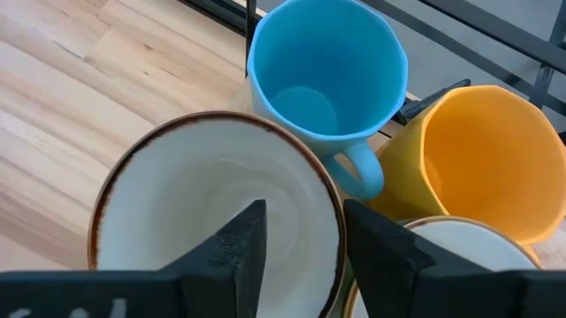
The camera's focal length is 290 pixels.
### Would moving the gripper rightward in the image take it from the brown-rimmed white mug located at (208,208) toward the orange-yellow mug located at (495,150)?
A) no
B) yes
B

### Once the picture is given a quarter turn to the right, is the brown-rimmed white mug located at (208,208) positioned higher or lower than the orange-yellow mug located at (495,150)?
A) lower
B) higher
B

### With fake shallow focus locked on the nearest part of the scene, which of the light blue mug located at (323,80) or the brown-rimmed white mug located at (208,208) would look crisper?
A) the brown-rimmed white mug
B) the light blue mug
A

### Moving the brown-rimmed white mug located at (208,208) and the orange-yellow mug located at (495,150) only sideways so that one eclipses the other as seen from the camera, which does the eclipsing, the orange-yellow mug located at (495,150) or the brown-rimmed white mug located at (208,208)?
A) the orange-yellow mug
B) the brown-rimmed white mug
B

